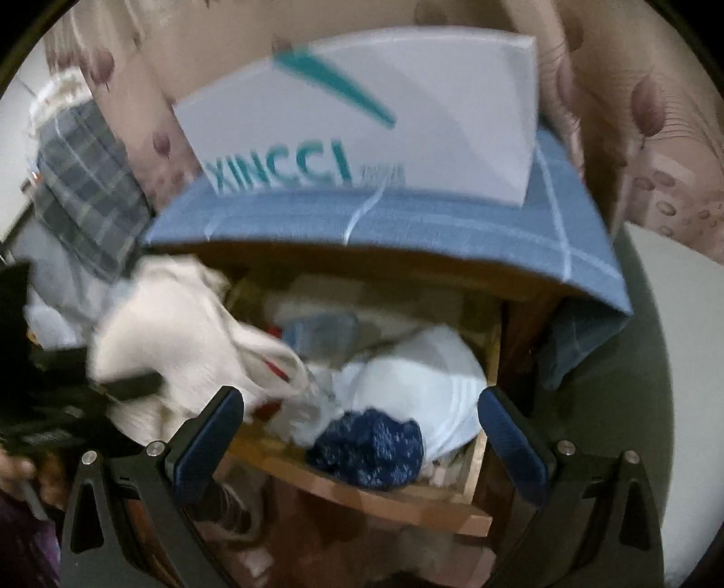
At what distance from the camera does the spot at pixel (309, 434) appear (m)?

0.270 m.

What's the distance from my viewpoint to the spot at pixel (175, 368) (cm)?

14.2 cm.

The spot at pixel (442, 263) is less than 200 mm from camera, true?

Yep.

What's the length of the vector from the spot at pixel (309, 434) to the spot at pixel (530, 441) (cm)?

24.7 cm.

